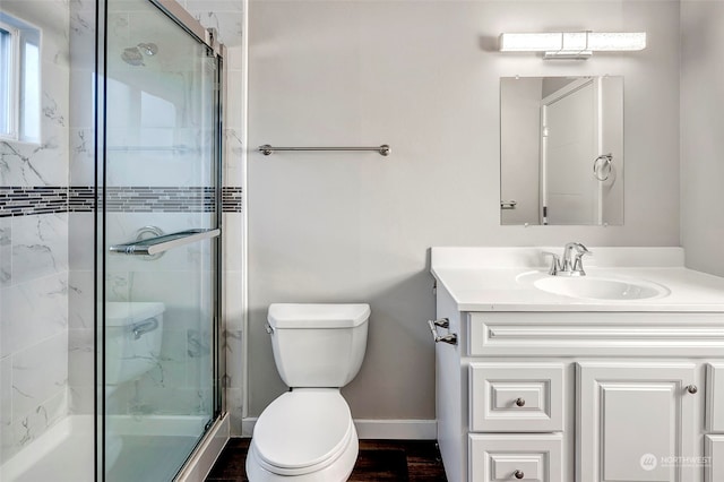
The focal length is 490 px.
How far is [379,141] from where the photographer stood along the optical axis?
2.18 meters

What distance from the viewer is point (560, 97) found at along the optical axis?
7.04ft

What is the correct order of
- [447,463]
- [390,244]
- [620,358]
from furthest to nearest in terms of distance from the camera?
1. [390,244]
2. [447,463]
3. [620,358]

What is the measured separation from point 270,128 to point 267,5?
0.55 m

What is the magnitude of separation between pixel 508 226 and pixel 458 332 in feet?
2.67

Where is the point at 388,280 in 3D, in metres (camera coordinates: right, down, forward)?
(0.12, 0.18, 2.22)

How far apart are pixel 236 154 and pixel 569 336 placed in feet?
5.03

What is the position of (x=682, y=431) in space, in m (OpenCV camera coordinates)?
(0.97, 0.58, 1.47)

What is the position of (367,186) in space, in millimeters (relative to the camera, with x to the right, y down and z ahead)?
(23, -247, 2191)

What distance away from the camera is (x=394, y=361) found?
7.35 ft

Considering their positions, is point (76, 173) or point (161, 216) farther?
point (76, 173)

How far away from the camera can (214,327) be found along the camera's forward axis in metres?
2.11

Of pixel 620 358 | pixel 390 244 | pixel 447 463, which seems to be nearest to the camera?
pixel 620 358

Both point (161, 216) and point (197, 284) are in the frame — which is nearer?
point (161, 216)

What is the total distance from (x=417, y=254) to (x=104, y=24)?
4.79 feet

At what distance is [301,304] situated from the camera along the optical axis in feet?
7.06

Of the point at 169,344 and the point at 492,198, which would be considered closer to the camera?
the point at 169,344

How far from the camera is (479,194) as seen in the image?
2.19 meters

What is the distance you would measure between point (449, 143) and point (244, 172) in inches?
36.6

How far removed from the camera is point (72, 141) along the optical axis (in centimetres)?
209

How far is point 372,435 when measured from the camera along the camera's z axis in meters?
2.24

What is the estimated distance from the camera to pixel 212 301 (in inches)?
82.0

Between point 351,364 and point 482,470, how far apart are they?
69cm
